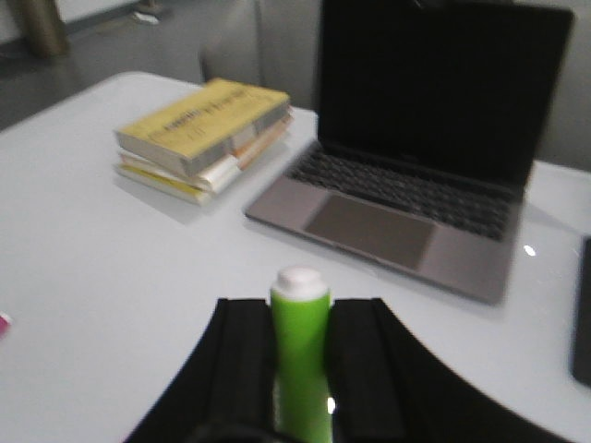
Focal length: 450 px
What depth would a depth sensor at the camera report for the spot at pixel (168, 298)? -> Somewhere near 0.466m.
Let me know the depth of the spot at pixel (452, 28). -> 0.548m from the camera.
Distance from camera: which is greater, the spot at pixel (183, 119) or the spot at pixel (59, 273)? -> The spot at pixel (183, 119) is further.
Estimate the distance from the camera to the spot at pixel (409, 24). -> Estimated at 0.568m.
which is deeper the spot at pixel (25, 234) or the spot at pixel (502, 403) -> The spot at pixel (25, 234) is further.
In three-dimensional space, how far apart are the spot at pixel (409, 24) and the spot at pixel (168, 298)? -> Somewhere around 0.433m.
